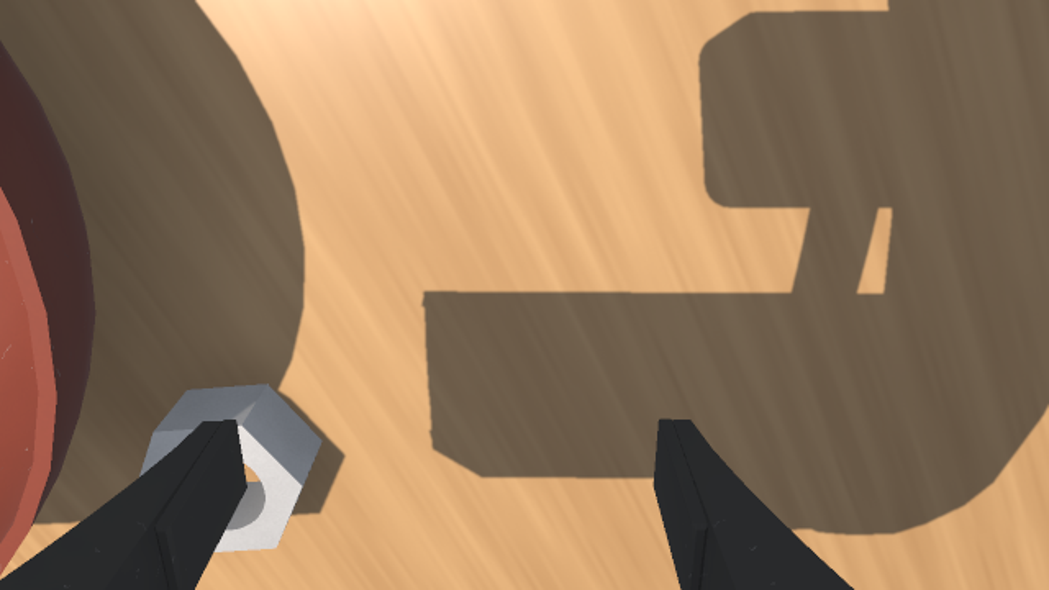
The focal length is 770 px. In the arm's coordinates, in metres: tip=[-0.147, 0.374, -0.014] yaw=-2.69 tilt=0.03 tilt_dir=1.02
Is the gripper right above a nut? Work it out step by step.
Nut: at (264, 449)
Spot straight below the gripper: (484, 257)
Gap right in the picture: about -0.054 m
Gap up in the picture: about -0.044 m
Picture right, in the arm's axes = (cos(yaw), sin(yaw)) = (cos(-2.69), sin(-2.69)) = (-0.900, -0.436)
Picture up, in the arm's axes = (-sin(yaw), cos(yaw)) = (0.436, -0.900)
Move = gap right * picture right + gap up * picture up = -0.054 * (-0.900, -0.436) + (-0.044) * (0.436, -0.900) = (0.029, 0.063) m
Goal = tip + move = (-0.147, 0.374) + (0.029, 0.063) = (-0.118, 0.437) m
Length of the move = sqrt(0.029^2 + 0.063^2) = 0.069 m
Lined up (within 0.02 m)? 0.069 >= 0.02, so no
